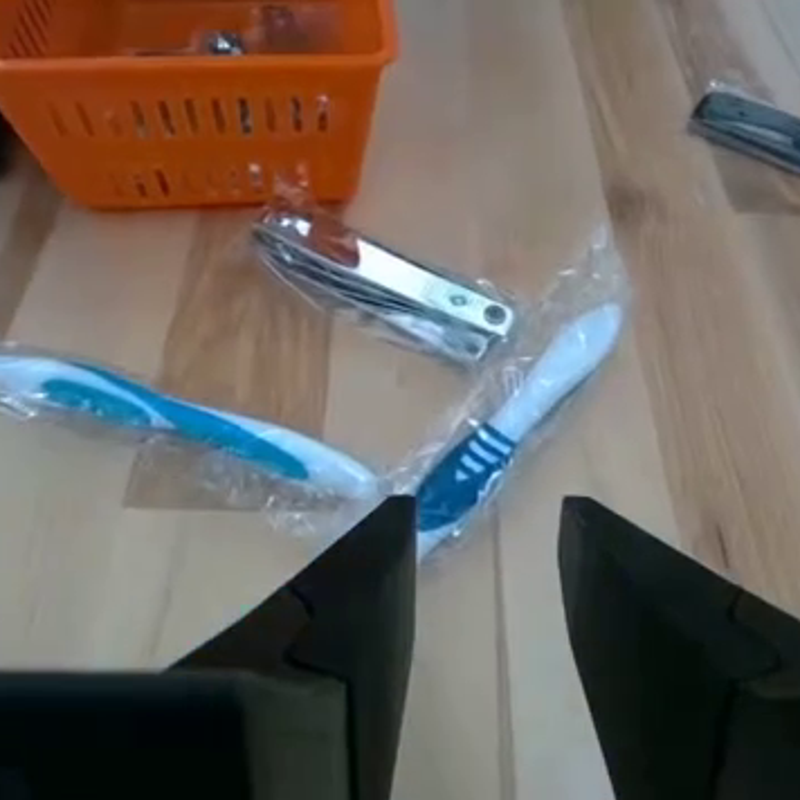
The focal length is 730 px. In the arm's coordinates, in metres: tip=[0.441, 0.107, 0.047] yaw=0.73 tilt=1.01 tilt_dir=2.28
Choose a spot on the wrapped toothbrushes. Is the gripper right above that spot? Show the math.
Wrapped toothbrushes: at (522, 421)
Going straight down, the gripper lands at: (461, 648)
Error right in the image: about 0.016 m
Error up in the image: about 0.054 m
Image right, in the arm's axes = (cos(yaw), sin(yaw)) = (cos(0.73), sin(0.73)) = (0.745, 0.667)
Image up, in the arm's axes = (-sin(yaw), cos(yaw)) = (-0.667, 0.745)
Move = error right * image right + error up * image up = 0.016 * (0.745, 0.667) + 0.054 * (-0.667, 0.745) = (-0.024, 0.051) m
Goal = tip + move = (0.441, 0.107) + (-0.024, 0.051) = (0.417, 0.158) m
Distance to move = sqrt((-0.024)^2 + 0.051^2) = 0.056 m
Lined up (within 0.02 m)? 0.056 >= 0.02, so no
